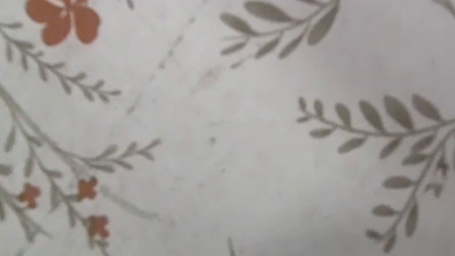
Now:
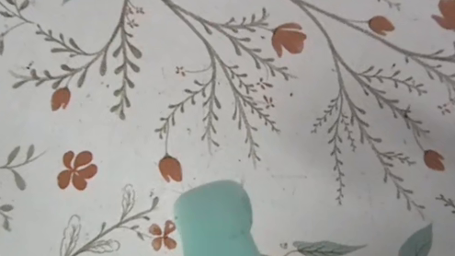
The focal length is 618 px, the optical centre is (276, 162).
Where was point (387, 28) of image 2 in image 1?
out of view
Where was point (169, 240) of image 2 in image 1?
out of view
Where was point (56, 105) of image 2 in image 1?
out of view
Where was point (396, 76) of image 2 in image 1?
out of view
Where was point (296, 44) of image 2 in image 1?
out of view
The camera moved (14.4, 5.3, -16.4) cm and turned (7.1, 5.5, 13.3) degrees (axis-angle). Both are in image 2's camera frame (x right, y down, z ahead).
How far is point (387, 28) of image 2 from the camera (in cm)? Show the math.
Match in image 1: out of view, so can't triangulate
Estimated depth ≈ 27.7 cm
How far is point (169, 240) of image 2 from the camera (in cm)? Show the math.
Match in image 1: out of view, so can't triangulate
Estimated depth ≈ 25.2 cm
